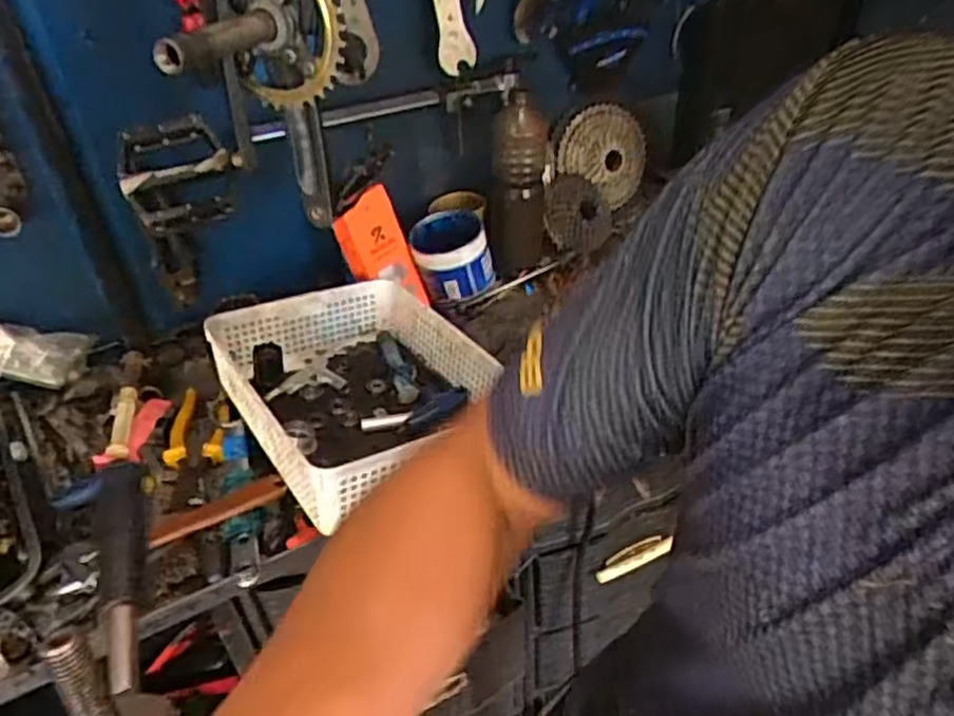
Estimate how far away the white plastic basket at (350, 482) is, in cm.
83.1
